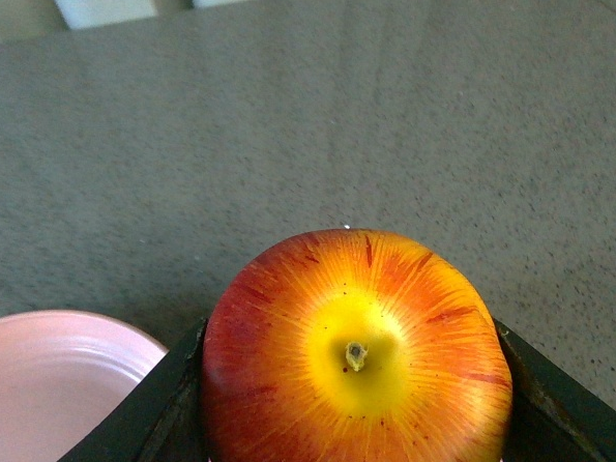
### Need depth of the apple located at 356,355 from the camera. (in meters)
0.076 m

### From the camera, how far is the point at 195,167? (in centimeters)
31.1 cm

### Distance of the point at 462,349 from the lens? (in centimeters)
7.6 cm

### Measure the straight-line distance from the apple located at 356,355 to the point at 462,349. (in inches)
0.8 in

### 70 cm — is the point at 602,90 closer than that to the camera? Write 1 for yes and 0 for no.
1

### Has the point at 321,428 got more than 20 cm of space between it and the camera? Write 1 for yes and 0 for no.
0

